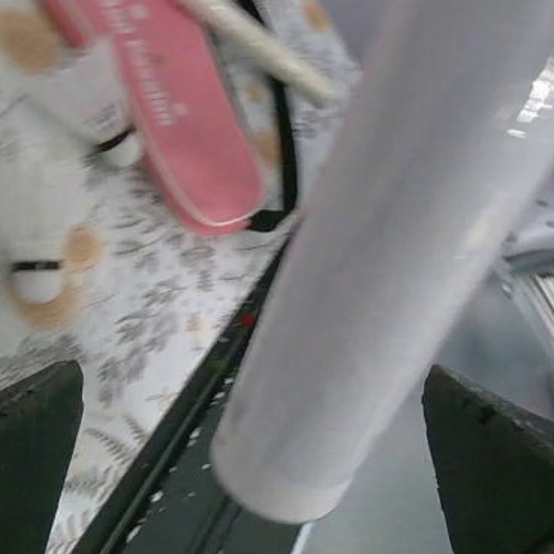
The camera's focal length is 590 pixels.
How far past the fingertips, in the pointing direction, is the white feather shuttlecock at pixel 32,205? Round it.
about 8 in
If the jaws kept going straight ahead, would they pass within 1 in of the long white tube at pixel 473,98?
no
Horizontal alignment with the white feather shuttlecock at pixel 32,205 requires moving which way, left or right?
left
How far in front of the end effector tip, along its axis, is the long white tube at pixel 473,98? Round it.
about 2 in
